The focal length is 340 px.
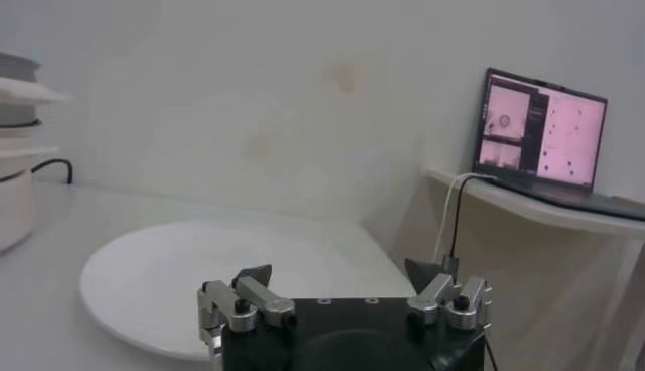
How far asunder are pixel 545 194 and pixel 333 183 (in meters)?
0.41

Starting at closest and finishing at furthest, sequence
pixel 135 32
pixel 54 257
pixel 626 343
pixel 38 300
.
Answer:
1. pixel 38 300
2. pixel 54 257
3. pixel 135 32
4. pixel 626 343

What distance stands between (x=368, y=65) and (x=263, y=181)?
1.114 ft

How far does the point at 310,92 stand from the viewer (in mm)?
709

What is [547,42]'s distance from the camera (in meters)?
0.78

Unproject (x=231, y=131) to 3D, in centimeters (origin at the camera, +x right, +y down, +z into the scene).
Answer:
(-19.8, -12.1, 69.8)

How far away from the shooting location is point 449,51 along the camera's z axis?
29.25 inches

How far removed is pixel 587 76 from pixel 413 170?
0.50m

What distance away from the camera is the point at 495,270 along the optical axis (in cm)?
85.8

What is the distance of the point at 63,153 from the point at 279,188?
429 mm

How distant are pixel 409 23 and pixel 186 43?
461 millimetres

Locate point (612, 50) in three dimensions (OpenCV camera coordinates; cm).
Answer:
(70.2, -34.0, 81.5)

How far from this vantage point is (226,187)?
72.2 cm

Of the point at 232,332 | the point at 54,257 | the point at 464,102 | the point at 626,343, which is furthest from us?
the point at 626,343

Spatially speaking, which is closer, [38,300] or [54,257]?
[38,300]

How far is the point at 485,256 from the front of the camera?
843mm

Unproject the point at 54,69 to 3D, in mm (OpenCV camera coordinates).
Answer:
(-505, -224, 617)

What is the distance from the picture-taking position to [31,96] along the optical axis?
33.1cm

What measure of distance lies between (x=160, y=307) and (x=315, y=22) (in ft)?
1.95

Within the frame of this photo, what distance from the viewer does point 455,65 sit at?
0.75m

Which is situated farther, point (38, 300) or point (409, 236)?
point (409, 236)

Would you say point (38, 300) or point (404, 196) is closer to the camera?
point (38, 300)

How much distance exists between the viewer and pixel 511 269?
0.87 meters
